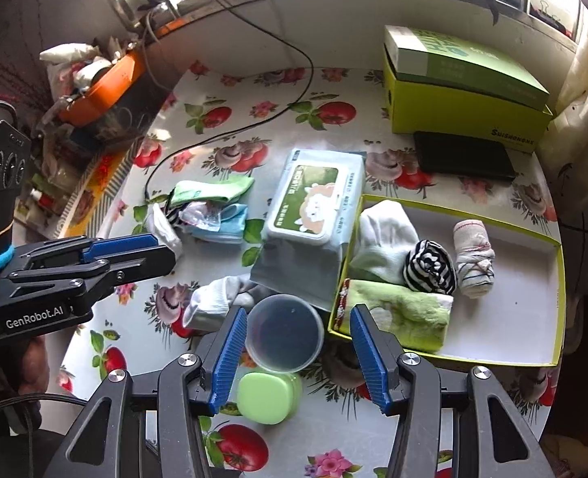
### If I'm looking through this camera, how far away is point (228, 158) (millimetres)?
Approx. 393 mm

### Let me check the distance from point (228, 158) to point (287, 216). Use millimetres.
Approx. 217 mm

### For this image, determine the depth of point (287, 216). Use millimetres.
Approx. 239 mm

### 840 mm: is point (262, 146) farther than that from the camera?
Nope

### which is nearer, point (236, 170) or point (225, 125)
Point (236, 170)

### When you look at this picture and think about how far things are from the camera, which would you say is nearer, point (174, 56) or point (406, 365)?
Point (406, 365)

